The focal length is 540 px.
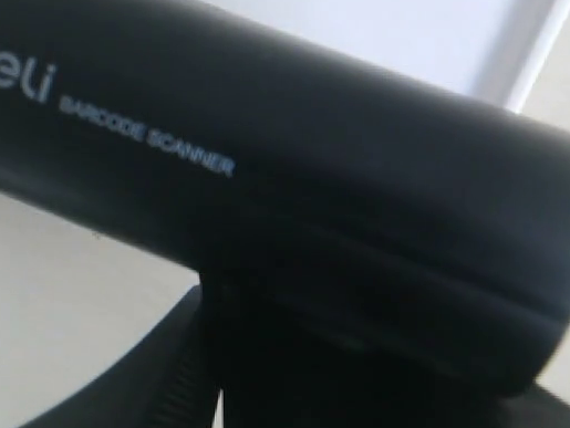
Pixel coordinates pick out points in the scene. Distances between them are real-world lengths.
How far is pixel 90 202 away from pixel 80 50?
0.021 meters

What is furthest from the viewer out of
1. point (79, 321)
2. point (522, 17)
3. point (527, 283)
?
point (79, 321)

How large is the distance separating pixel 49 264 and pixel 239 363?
0.206 metres

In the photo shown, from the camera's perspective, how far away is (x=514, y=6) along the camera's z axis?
20.3 centimetres

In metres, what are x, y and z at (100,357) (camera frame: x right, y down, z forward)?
(-0.088, 0.068, 0.273)

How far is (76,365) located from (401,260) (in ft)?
0.806

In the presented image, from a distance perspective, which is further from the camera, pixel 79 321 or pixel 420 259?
pixel 79 321

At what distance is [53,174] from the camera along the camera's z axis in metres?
0.076

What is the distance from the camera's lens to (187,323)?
0.093 m

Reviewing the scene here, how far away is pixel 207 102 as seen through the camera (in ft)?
0.232

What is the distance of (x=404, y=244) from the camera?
0.069 metres

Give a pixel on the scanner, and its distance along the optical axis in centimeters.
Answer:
(288,154), 6.9 centimeters

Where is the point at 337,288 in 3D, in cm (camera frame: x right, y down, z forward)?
(0.7, 1.0, 7.3)

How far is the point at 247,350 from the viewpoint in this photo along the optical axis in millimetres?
92

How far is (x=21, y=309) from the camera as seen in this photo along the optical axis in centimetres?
27.6

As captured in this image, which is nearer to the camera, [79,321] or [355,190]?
[355,190]

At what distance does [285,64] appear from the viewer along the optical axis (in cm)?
7.4
